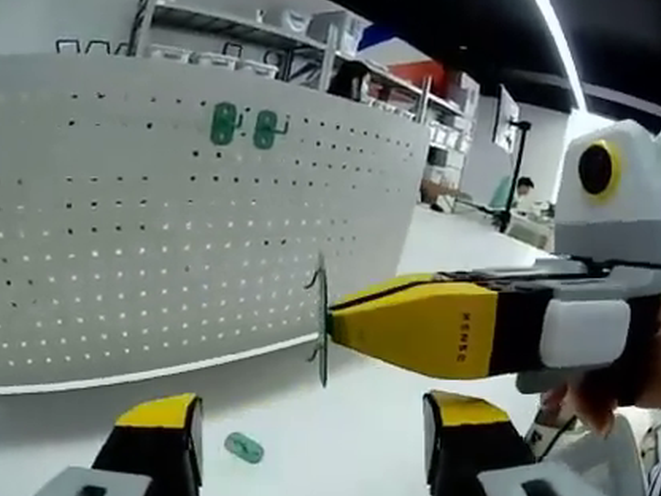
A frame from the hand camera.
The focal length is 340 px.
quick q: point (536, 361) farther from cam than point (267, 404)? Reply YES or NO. NO
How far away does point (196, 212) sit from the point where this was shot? Looking through the camera, point (196, 212) is about 337 mm away.
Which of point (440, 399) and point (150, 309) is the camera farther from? Between point (440, 399) and point (150, 309), the greater distance from the camera belongs to point (150, 309).
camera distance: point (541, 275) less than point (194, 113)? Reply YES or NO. YES
